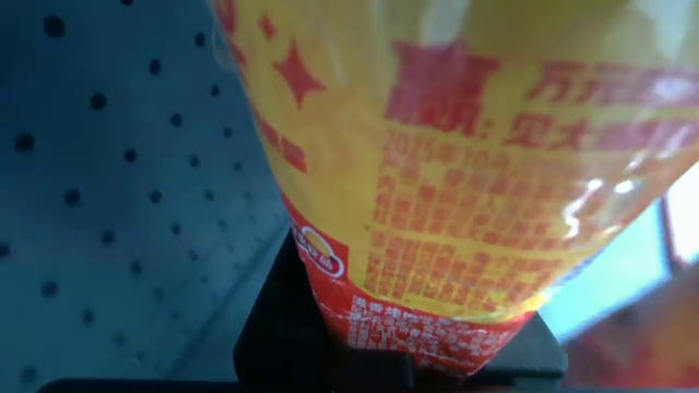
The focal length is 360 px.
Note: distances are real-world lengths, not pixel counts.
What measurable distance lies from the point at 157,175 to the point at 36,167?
4.6 centimetres

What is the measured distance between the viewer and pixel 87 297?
0.139 m

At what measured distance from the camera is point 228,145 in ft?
0.619

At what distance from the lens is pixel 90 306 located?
0.141 m

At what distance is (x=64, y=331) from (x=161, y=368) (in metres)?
0.081

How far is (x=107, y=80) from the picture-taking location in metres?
0.118

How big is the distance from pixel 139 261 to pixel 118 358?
2.02 inches

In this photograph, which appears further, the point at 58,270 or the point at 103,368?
the point at 103,368

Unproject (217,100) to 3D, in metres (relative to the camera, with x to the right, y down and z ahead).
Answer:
(-0.062, -0.048, 0.170)

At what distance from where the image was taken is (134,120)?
132 mm

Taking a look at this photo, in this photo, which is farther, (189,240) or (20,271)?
(189,240)

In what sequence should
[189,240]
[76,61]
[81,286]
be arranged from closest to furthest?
[76,61] → [81,286] → [189,240]

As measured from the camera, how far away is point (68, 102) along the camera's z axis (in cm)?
10.8

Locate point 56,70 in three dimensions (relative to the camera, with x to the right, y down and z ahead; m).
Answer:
(-0.086, -0.039, 0.104)

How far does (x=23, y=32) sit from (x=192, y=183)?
87 millimetres

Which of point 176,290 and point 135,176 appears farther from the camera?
point 176,290

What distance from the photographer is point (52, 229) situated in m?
0.117

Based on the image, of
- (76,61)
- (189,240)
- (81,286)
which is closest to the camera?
(76,61)

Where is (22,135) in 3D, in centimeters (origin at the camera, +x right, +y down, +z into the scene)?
(-9.3, -1.9, 10.1)

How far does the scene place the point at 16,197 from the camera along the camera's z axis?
0.342ft

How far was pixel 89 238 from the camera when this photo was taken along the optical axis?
0.130 metres

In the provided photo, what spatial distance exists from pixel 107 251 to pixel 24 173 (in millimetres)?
46
